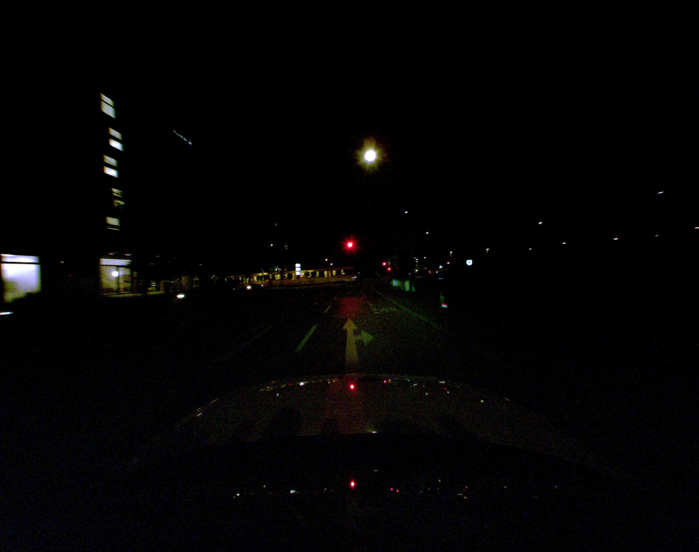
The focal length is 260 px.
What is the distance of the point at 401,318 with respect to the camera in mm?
9073

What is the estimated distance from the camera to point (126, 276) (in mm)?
25966

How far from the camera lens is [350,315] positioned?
10.0 metres

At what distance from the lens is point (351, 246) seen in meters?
37.0

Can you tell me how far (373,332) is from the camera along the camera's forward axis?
278 inches

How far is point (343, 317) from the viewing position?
9.59 meters

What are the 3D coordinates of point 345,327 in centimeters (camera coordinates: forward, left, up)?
(777, 25, -156)

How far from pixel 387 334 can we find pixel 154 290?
32249mm

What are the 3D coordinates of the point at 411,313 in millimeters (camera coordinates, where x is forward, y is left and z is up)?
(10239, -2240, -1499)

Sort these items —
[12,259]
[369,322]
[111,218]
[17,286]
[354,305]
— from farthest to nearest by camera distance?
[111,218], [12,259], [17,286], [354,305], [369,322]

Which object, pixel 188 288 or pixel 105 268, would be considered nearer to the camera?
pixel 105 268

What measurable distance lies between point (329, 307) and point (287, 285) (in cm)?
4518

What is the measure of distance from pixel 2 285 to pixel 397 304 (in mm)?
25917

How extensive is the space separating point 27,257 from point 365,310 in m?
27.4

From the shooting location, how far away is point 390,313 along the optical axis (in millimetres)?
10595

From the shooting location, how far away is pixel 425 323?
816 cm

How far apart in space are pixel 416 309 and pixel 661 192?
51717 millimetres

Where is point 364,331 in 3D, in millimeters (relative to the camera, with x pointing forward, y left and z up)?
(7207, -271, -1551)

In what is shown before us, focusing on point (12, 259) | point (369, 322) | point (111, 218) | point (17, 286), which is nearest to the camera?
point (369, 322)

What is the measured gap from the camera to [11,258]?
66.9ft

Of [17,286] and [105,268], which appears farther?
[105,268]

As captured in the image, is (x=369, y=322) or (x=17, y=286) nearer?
(x=369, y=322)

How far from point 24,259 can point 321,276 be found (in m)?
40.0
